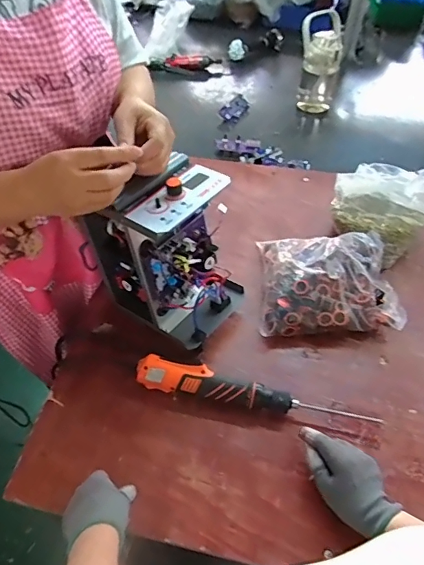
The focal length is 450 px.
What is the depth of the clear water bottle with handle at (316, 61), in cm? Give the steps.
Opposite edges: (324, 9), (316, 115)
True size parallel to the image plane ≈ 29.2 cm
Apparent size = √((324 − 316)² + (115 − 9)²) = 106 px
Distance = focal length × true size ÷ apparent size = 450 × 29.2 ÷ 106 = 124.0 cm
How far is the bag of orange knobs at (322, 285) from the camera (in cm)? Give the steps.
Opposite edges: (260, 312), (406, 312)
True size parallel to the image plane ≈ 25.3 cm
Apparent size = 406 − 260 = 146 px
Distance = focal length × true size ÷ apparent size = 450 × 25.3 ÷ 146 = 78.0 cm
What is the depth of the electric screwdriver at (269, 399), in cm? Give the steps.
Opposite edges: (136, 372), (382, 420)
True size parallel to the image plane ≈ 37.2 cm
Apparent size = √((382 − 136)² + (420 − 372)²) = 251 px
Distance = focal length × true size ÷ apparent size = 450 × 37.2 ÷ 251 = 66.7 cm
